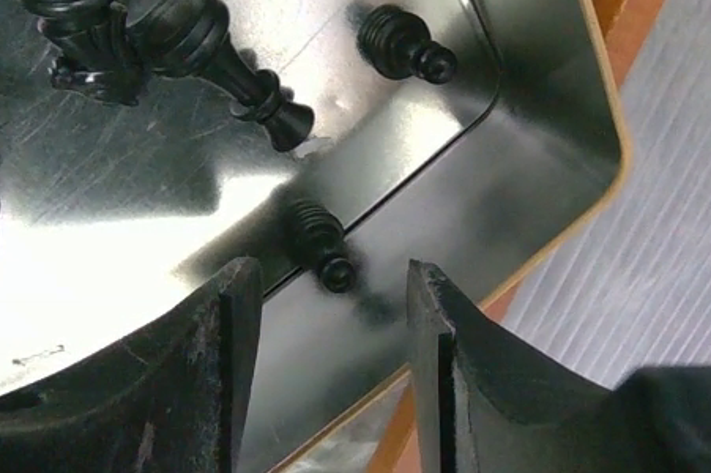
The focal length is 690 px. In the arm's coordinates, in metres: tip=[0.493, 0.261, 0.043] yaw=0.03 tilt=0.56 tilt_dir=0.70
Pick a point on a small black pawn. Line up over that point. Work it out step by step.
Small black pawn: pixel (319, 245)
Spot straight below the gripper: (285, 203)
Offset right in the image ≈ 0.005 m
Offset up in the image ≈ -0.008 m
Image right, in the arm's axes = (cos(yaw), sin(yaw)) = (cos(0.03), sin(0.03)) = (1.000, 0.030)
Image up, in the arm's axes = (-sin(yaw), cos(yaw)) = (-0.030, 1.000)
Move = offset right · image right + offset up · image up = 0.005 · (1.000, 0.030) + (-0.008) · (-0.030, 1.000) = (0.005, -0.008) m
Target = tip + move = (0.493, 0.261) + (0.005, -0.008) = (0.498, 0.253) m
Length of the move = √(0.005² + (-0.008)²) = 0.009 m
Already lined up (within 0.02 m)? 0.009 < 0.02, so yes
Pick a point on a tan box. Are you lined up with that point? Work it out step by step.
Tan box: pixel (563, 74)
Spot straight below the gripper: (285, 203)
Offset right in the image ≈ 0.053 m
Offset up in the image ≈ 0.036 m
Image right, in the arm's axes = (cos(yaw), sin(yaw)) = (cos(0.03), sin(0.03)) = (1.000, 0.030)
Image up, in the arm's axes = (-sin(yaw), cos(yaw)) = (-0.030, 1.000)
Move = offset right · image right + offset up · image up = 0.053 · (1.000, 0.030) + 0.036 · (-0.030, 1.000) = (0.052, 0.038) m
Target = tip + move = (0.493, 0.261) + (0.052, 0.038) = (0.545, 0.299) m
Length of the move = √(0.052² + 0.038²) = 0.064 m
Lined up (within 0.02 m)? 0.064 ≥ 0.02, so no
